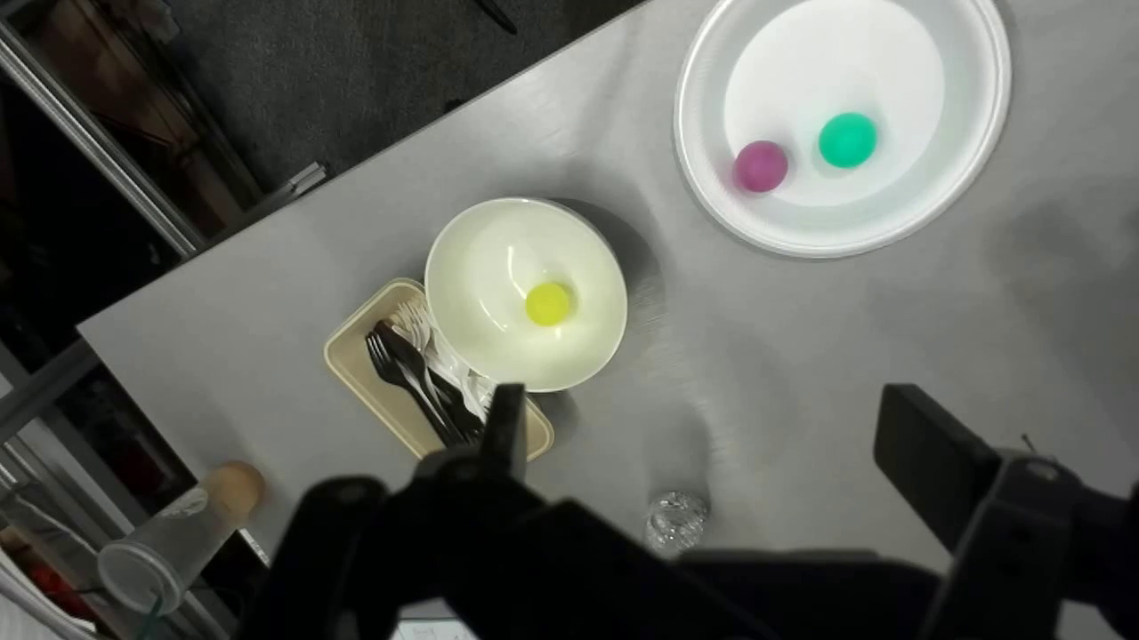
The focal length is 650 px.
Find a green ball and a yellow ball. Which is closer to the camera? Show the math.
Green ball: at (848, 139), depth: about 47.2 cm
Yellow ball: at (547, 299), depth: about 58.3 cm
Compare the depths: 47.2 < 58.3
Closer to the camera: green ball
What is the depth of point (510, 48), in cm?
130.9
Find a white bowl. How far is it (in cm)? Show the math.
Pixel: (516, 243)
Edge pixels: (426, 295), (626, 295)
Size in the image = 626 - 426 = 200 px
Real size: about 17.5 cm
Distance = focal length * real size / size in the image = 650 * 17.5 / 200 = 56.9 cm
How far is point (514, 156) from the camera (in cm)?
57.3
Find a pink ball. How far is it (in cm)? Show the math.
Pixel: (761, 161)
Edge pixels: (733, 166), (787, 166)
Size in the image = 787 - 733 = 54 px
Real size: about 4.0 cm
Distance = focal length * real size / size in the image = 650 * 4.0 / 54 = 48.1 cm
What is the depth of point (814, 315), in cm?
56.7
